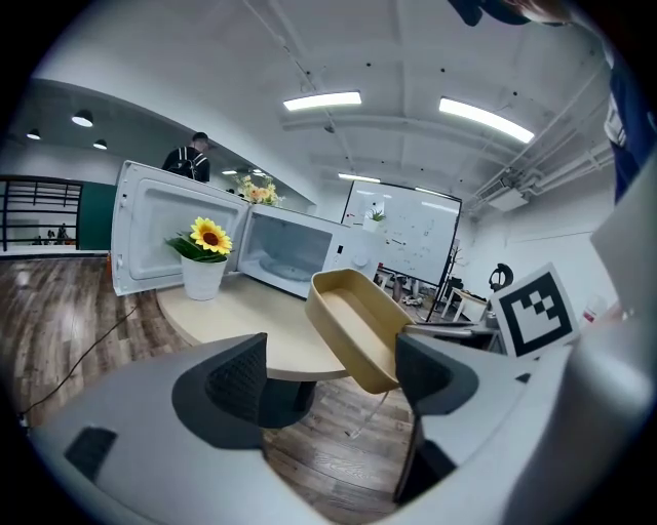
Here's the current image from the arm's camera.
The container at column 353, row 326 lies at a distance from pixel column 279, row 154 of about 471 cm.
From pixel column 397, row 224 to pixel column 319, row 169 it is 460 cm.
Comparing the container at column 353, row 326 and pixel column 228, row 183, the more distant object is pixel column 228, row 183.
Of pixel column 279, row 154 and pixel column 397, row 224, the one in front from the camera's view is pixel column 397, row 224.
